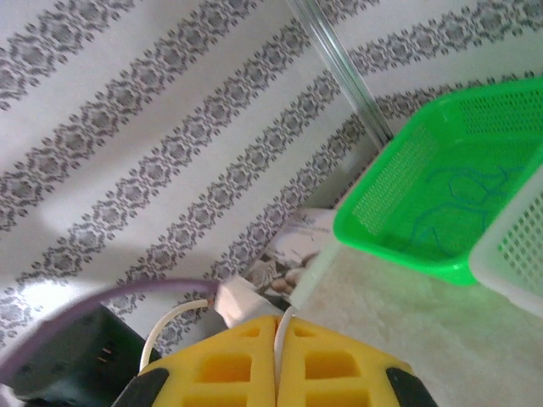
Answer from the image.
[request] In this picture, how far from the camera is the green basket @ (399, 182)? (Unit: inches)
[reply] 25.1 inches
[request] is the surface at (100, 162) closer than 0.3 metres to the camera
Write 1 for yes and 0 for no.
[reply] 0
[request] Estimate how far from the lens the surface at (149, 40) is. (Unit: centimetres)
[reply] 61.3 centimetres
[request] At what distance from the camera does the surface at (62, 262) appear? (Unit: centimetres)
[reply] 61.3 centimetres
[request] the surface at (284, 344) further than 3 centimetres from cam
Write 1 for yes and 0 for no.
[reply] 1
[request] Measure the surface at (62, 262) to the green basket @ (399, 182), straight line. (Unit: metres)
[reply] 0.650 metres
